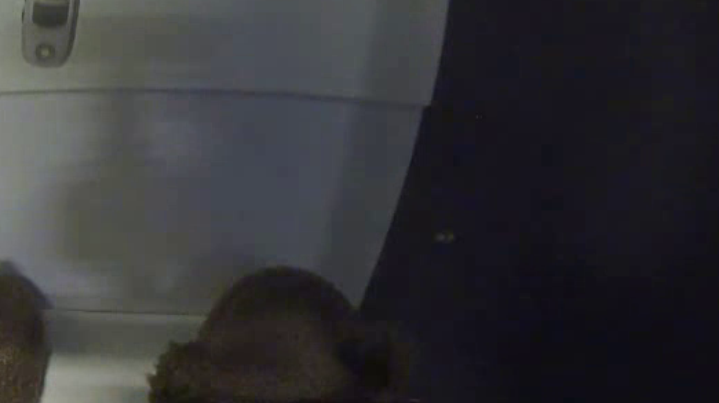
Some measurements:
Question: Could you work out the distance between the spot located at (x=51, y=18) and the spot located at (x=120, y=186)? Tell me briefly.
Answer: I'd say 9.8 centimeters.

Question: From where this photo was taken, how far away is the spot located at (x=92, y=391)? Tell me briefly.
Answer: Its depth is about 18.3 centimeters.

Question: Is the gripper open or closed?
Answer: Too dark to tell

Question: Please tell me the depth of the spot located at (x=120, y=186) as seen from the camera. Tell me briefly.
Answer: About 19.4 centimeters.

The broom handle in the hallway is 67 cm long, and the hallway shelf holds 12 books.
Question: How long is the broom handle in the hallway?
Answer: The broom handle is 67 cm long.

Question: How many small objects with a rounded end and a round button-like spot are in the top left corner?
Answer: There is one such object.

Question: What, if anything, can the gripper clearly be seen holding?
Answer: Nothing that can be clearly seen

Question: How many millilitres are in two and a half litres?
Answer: There are 2,500 millilitres in two and a half litres.

